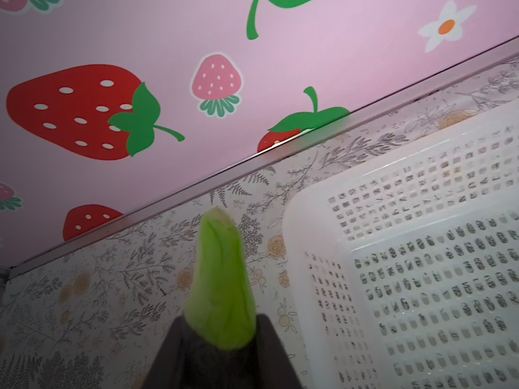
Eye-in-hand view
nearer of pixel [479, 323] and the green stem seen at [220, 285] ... the green stem seen at [220, 285]
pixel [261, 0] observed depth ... 317 millimetres
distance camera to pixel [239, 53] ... 365 millimetres
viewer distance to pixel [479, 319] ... 336 millimetres
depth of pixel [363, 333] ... 358 millimetres
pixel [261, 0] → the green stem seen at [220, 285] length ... 317 millimetres
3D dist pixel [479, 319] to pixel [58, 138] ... 522 millimetres
